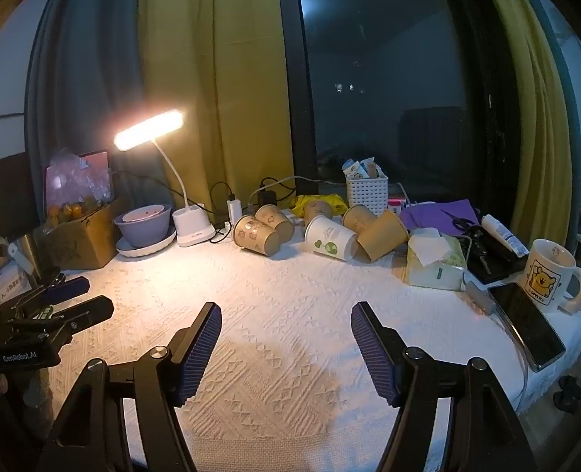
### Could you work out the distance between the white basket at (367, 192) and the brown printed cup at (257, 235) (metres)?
0.277

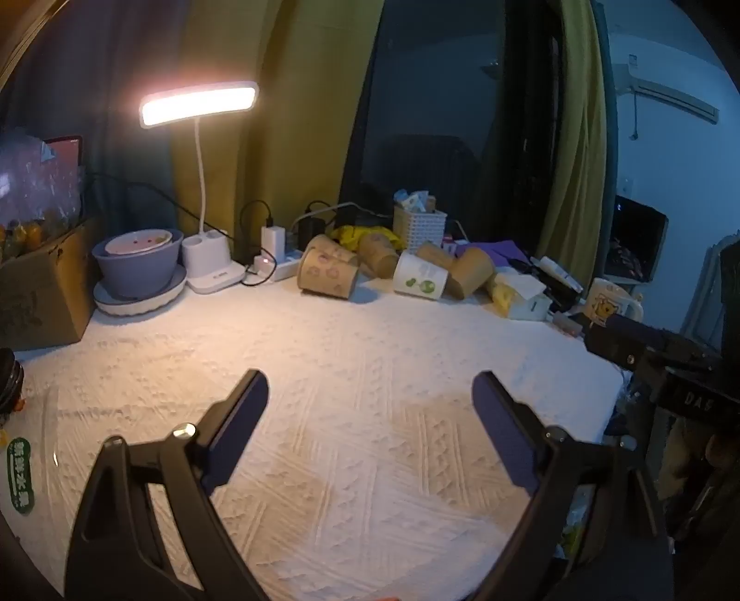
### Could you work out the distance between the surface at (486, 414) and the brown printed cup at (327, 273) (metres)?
0.347

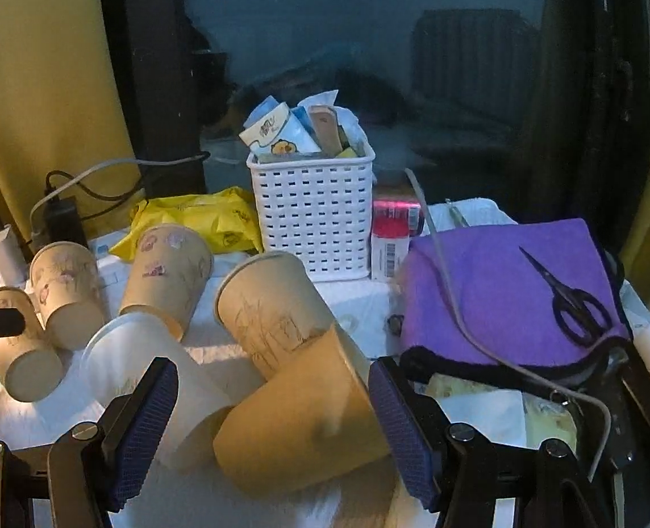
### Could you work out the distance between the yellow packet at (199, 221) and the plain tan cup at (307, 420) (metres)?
0.215

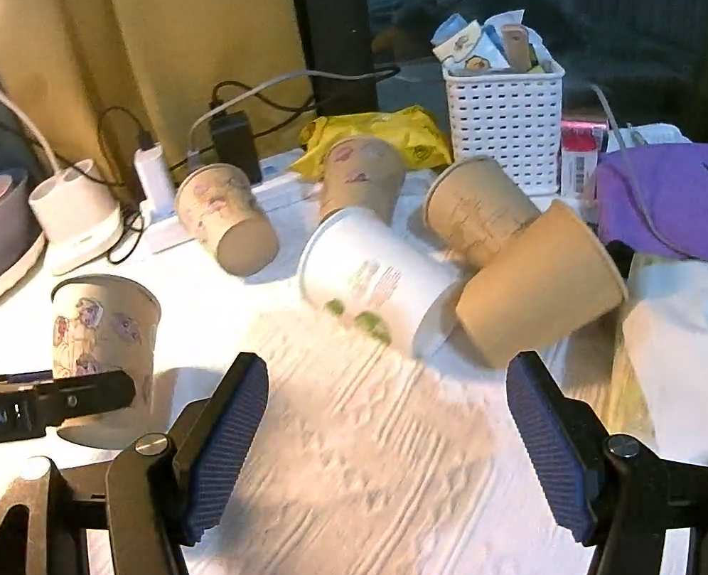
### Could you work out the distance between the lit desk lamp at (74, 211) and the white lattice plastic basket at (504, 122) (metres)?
0.437

